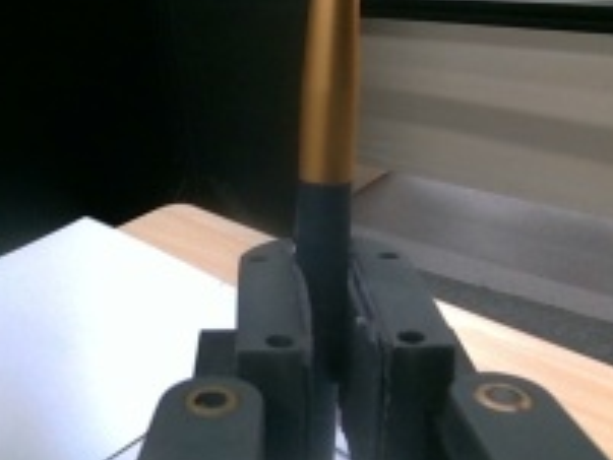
[INFO] distance to the point at (526, 25) minus distance to the point at (178, 211): 0.35 m.
[INFO] depth at the point at (254, 166): 1.34 m.
[INFO] range to the point at (535, 184): 1.49 m.
[INFO] depth gap the point at (416, 196) vs the point at (169, 83): 0.73 m.
[INFO] camera-to-point at (163, 312) distance: 0.46 m.
[INFO] the point at (416, 196) to the point at (163, 312) straight line: 1.64 m.
[INFO] 3D dist the point at (178, 211) to the point at (535, 184): 1.05 m.
